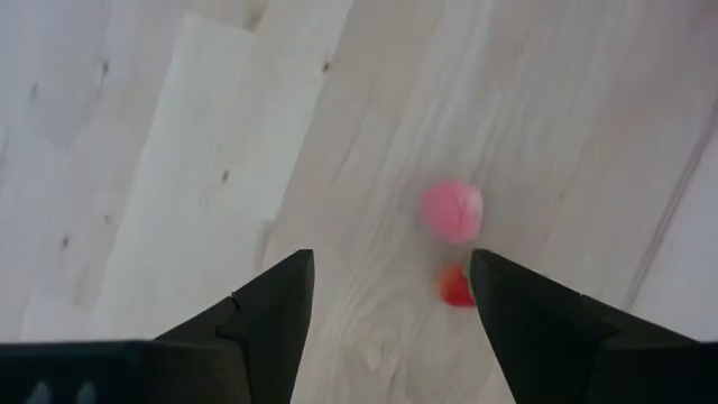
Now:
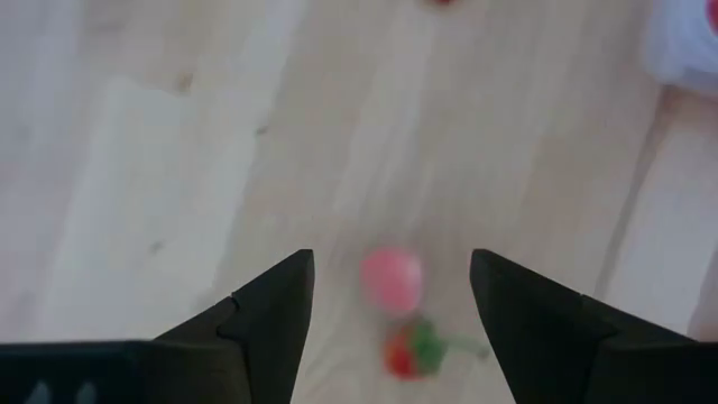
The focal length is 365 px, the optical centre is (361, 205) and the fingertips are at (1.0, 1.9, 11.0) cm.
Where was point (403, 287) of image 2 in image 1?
[462, 220]
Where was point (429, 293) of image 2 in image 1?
[486, 227]
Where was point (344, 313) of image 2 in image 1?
[401, 245]
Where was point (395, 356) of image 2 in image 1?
[450, 283]
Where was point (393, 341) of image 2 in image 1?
[447, 271]
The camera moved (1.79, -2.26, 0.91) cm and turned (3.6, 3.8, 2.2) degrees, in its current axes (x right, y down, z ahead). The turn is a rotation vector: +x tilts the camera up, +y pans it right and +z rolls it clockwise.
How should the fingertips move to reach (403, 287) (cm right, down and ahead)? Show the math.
In image 1: (462, 220)
Lens distortion: small
Without the rotation = (462, 220) rotated by (-3.6, -3.8, -2.2) degrees = (438, 239)
Shift in y = 239 − 287 = -48 px
Pixels from centre = 239 − 205 = 34 px
Depth = (focal length × move down − pixels from centre × move ahead) ÷ shift = (365 × (-2.26) − 34 × 0.91) ÷ (-48) = (-824.9 − 30.94) ÷ (-48) = -855.84 ÷ (-48) = 17.8 cm
Right of the camera = (x − centre x) × depth ÷ focal length = (403 − 361) × 17.8 ÷ 365 = 2.0 cm
Down from the camera = (y − centre y) × depth ÷ focal length = (287 − 205) × 17.8 ÷ 365 = 4.0 cm
From the fingertips = (right, down, depth) − fingertips = (2.0, 4.0, 17.8) − (1.0, 1.9, 11.0) = (1.0, 2.1, 6.8) cm
Between the fingers? no
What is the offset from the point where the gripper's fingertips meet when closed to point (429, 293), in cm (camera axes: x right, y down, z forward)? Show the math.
In image 1: (486, 227)
Lens distortion: small
Without the rotation = (486, 227) rotated by (-3.6, -3.8, -2.2) degrees = (461, 245)
Shift in y = 245 − 293 = -48 px
Pixels from centre = 245 − 205 = 40 px
Depth = (focal length × move down − pixels from centre × move ahead) ÷ shift = (365 × (-2.26) − 40 × 0.91) ÷ (-48) = (-824.9 − 36.4) ÷ (-48) = -861.3 ÷ (-48) = 17.9 cm
Right of the camera = (x − centre x) × depth ÷ focal length = (429 − 361) × 17.9 ÷ 365 = 3.3 cm
Down from the camera = (y − centre y) × depth ÷ focal length = (293 − 205) × 17.9 ÷ 365 = 4.3 cm
From the fingertips = (right, down, depth) − fingertips = (3.3, 4.3, 17.9) − (1.0, 1.9, 11.0) = (2.3, 2.4, 6.9) cm
Between the fingers? no
